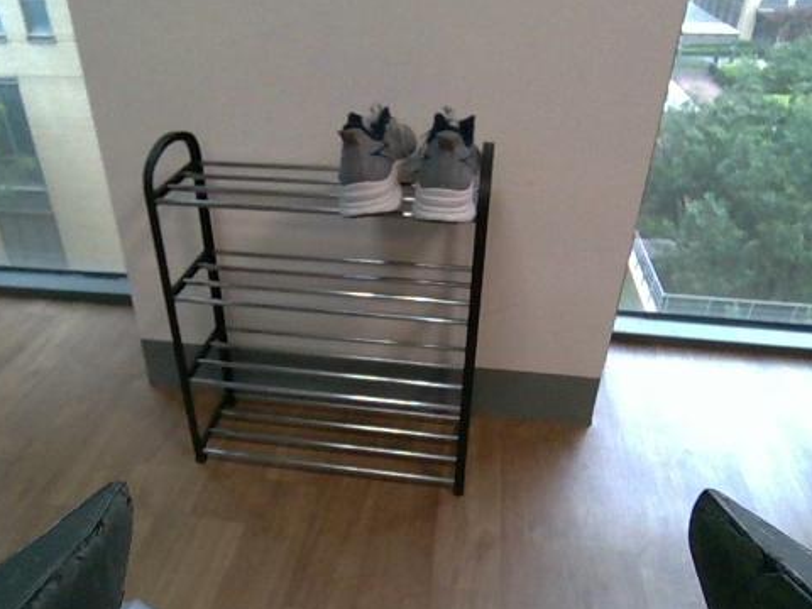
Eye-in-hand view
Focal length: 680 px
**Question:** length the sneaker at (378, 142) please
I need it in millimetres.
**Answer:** roughly 133 millimetres

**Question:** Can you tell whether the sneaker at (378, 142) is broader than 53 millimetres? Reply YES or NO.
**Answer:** YES

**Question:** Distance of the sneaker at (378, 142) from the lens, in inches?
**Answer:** roughly 33.9 inches

